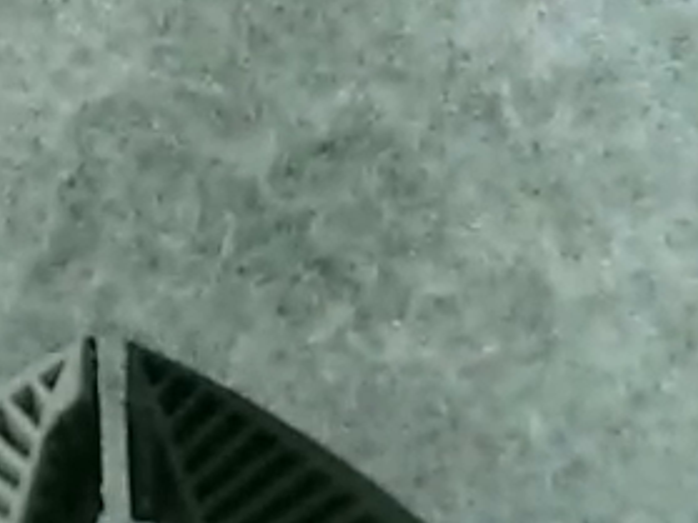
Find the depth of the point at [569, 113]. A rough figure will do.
Its depth is about 0.18 metres.
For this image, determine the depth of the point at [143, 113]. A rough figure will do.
The point at [143, 113] sits about 0.16 metres away.
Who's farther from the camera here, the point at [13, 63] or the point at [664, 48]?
My answer is the point at [664, 48].
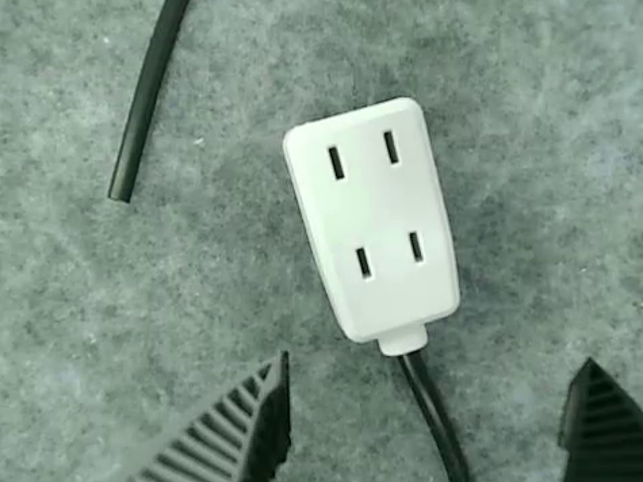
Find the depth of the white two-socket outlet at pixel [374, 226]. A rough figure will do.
Its depth is about 0.13 metres.
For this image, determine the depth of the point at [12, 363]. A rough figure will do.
The point at [12, 363] sits about 0.15 metres away.
